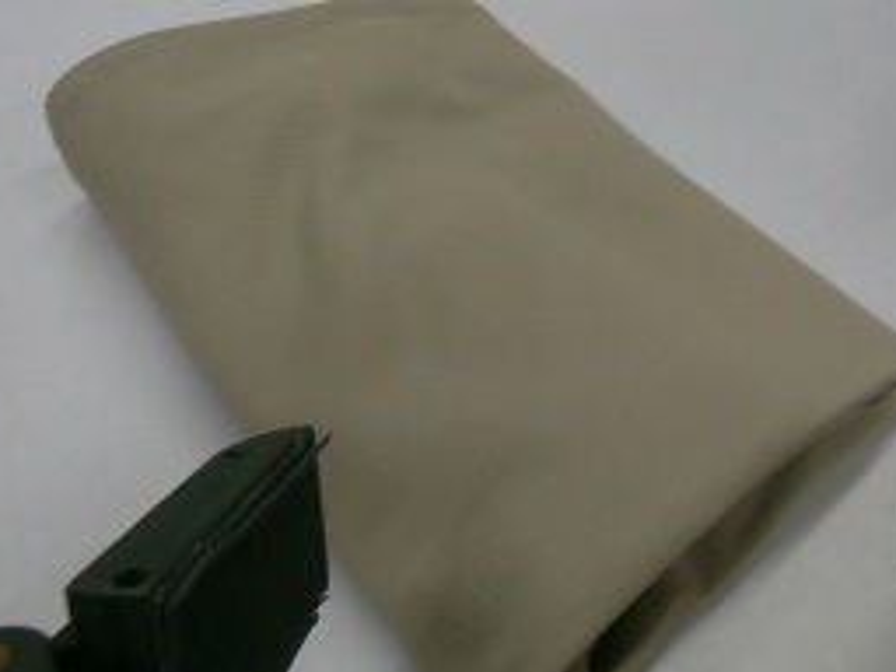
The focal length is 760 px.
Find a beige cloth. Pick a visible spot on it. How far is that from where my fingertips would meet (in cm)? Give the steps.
Where the fingertips would meet: at (608, 470), depth ≈ 11.4 cm
Beige cloth: at (456, 288), depth ≈ 15.4 cm
Forward = object depth − fingertip depth = 15.4 − 11.4 = 4.0 cm
Right of the fingertips ≈ -2.7 cm
Down from the fingertips ≈ -3.4 cm
Distance = √(forward² + right² + down²) = √(4.0² + (-2.7)² + (-3.4)²) = 5.9 cm
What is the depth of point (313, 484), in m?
0.092
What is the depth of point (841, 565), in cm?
15.9
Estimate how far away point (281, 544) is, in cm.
8.4
